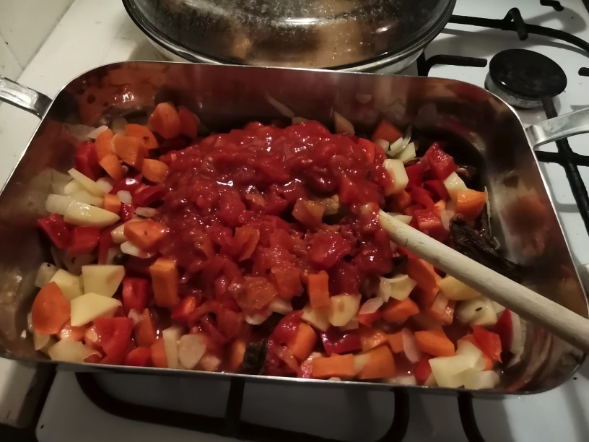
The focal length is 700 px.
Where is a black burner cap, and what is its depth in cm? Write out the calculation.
Position in the image: (527, 74)
Edges: (489, 65), (566, 84)
Size in the image = √((566 - 489)² + (84 - 65)²) = 79 px
Real size ≈ 6.2 cm
Depth = focal length × real size / size in the image = 700 × 6.2 / 79 = 54.9 cm
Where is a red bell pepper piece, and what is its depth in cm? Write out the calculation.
Position in the image: (114, 337)
Edges: (113, 318), (115, 363)
Size in the image = √((115 - 113)² + (363 - 318)²) = 45 px
Real size ≈ 2.7 cm
Depth = focal length × real size / size in the image = 700 × 2.7 / 45 = 42.0 cm
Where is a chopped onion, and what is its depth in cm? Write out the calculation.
Position in the image: (70, 351)
Edges: (47, 350), (97, 352)
Size in the image = √((97 - 47)² + (352 - 350)²) = 50 px
Real size ≈ 3.0 cm
Depth = focal length × real size / size in the image = 700 × 3.0 / 50 = 42.0 cm
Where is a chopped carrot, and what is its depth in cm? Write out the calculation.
Position in the image: (50, 310)
Edges: (45, 334), (54, 282)
Size in the image = √((54 - 45)² + (334 - 282)²) = 53 px
Real size ≈ 3.1 cm
Depth = focal length × real size / size in the image = 700 × 3.1 / 53 = 40.9 cm
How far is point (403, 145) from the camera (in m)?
0.507
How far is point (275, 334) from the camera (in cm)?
42.5
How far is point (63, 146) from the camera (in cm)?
47.5
